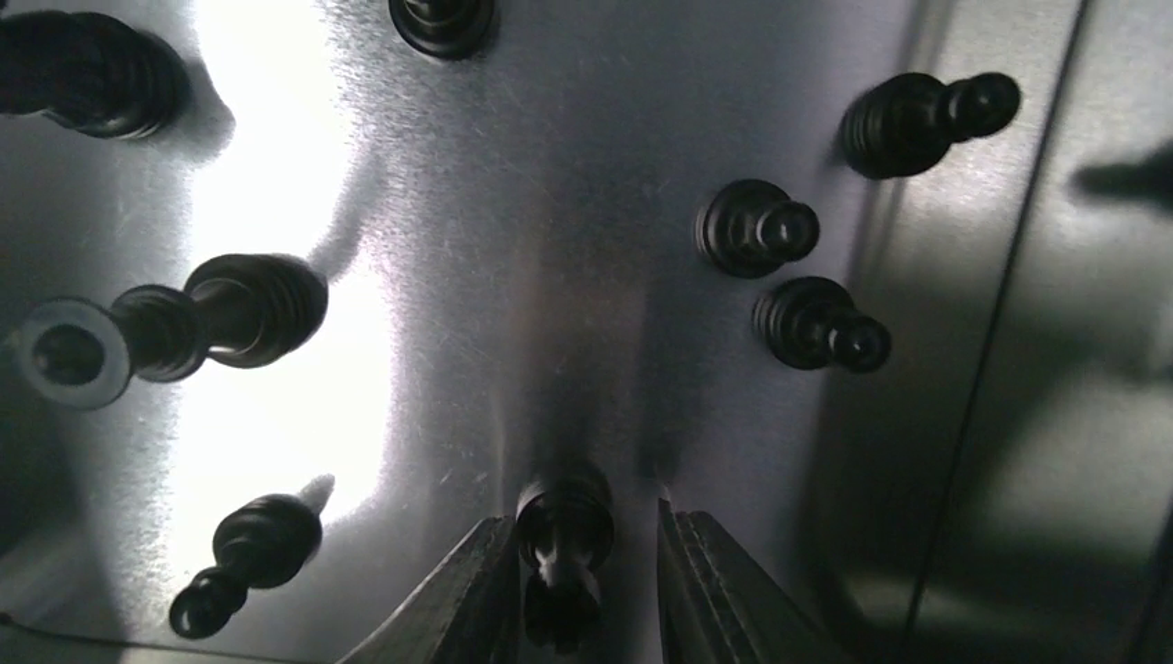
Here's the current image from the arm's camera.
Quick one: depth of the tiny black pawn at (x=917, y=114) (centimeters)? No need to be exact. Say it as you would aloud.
Nine centimetres
